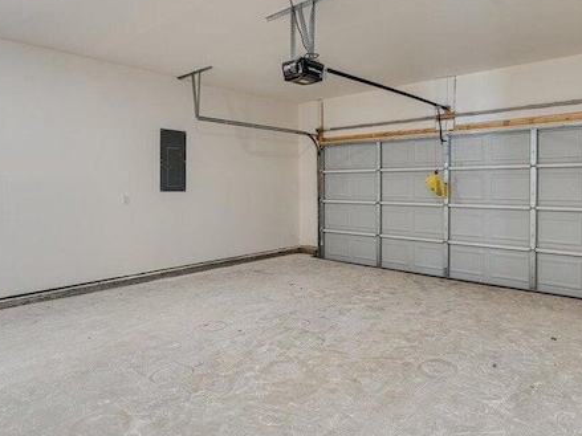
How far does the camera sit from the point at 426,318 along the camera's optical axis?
371cm

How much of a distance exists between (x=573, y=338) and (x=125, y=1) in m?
4.45

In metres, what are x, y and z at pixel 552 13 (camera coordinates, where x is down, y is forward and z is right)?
(-1.74, 3.17, 2.22)

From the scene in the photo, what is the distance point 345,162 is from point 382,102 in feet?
3.71

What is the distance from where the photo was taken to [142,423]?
2.27 meters

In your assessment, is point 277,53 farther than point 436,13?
Yes

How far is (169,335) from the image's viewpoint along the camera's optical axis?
356cm

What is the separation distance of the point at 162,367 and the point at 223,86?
438 cm

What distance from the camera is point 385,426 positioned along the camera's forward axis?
2099 millimetres

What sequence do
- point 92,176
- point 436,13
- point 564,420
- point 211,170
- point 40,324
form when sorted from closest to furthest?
point 564,420
point 436,13
point 40,324
point 92,176
point 211,170

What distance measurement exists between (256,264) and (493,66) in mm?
4355

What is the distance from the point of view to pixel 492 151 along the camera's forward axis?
4898mm

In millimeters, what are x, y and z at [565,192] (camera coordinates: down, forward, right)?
(-284, 4321, 3126)

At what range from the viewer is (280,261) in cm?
673

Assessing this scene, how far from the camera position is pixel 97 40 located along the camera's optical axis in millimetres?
4302

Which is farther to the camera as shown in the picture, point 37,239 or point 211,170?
point 211,170

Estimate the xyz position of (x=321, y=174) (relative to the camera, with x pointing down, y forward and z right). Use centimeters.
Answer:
(-76, 702, 55)

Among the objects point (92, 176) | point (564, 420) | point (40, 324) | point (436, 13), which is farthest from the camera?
point (92, 176)

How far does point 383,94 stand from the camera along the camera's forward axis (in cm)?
605

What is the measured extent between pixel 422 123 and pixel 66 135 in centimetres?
440

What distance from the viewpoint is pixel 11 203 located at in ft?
14.8

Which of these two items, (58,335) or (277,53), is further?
(277,53)

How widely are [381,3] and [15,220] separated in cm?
414
